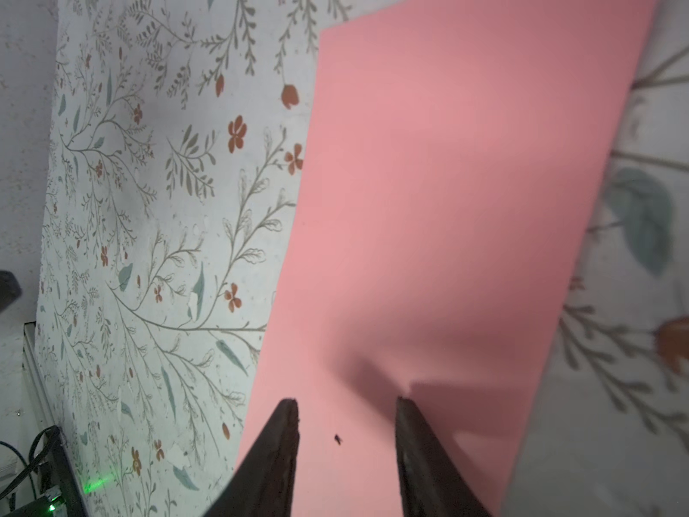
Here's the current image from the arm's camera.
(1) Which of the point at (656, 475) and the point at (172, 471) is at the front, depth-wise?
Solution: The point at (656, 475).
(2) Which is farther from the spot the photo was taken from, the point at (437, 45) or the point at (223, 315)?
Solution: The point at (223, 315).
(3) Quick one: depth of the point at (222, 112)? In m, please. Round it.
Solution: 0.16 m.
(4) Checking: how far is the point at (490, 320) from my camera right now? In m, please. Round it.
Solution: 0.08 m.
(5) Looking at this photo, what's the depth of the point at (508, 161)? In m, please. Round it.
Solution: 0.08 m.
